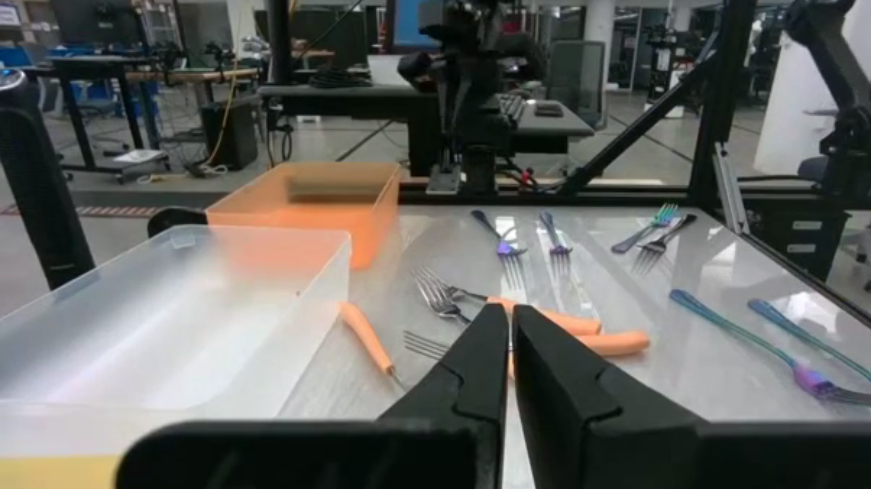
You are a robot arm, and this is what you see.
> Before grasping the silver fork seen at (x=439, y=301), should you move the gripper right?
no
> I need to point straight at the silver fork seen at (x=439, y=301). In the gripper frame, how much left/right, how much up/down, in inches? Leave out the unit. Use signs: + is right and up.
-1.6, -6.6
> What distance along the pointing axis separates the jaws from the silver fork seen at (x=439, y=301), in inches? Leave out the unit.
13.2
